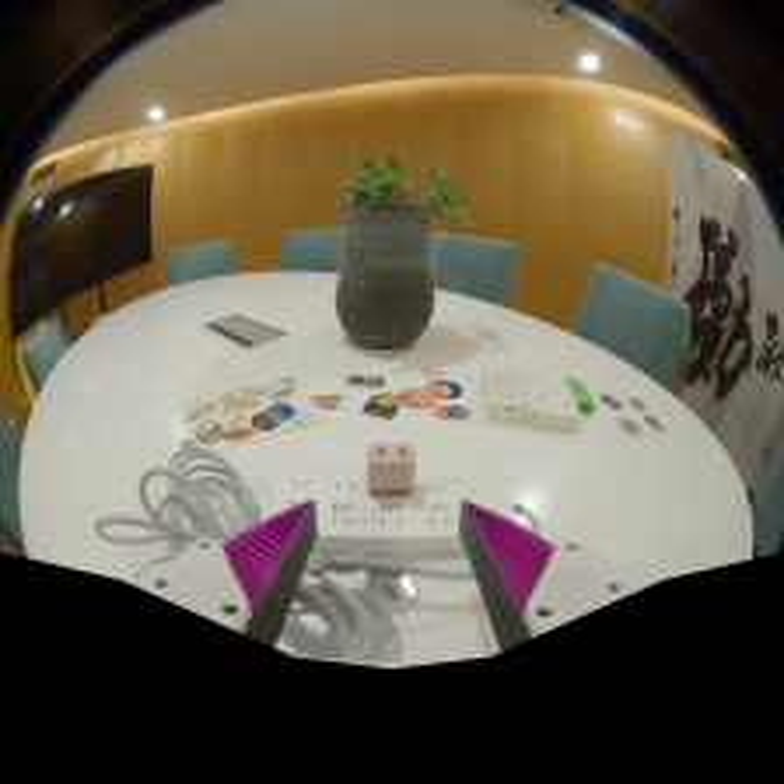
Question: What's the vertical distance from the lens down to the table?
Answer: 248 mm

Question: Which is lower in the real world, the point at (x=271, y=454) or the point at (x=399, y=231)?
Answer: the point at (x=271, y=454)

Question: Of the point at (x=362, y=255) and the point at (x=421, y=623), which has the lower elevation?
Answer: the point at (x=421, y=623)

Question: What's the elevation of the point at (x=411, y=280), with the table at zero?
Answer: 145 mm

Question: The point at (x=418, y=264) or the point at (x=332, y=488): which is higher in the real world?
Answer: the point at (x=418, y=264)

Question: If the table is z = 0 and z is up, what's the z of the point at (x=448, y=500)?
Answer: 31 mm

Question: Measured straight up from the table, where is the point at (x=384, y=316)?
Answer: 81 mm

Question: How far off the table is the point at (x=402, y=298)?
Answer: 114 mm

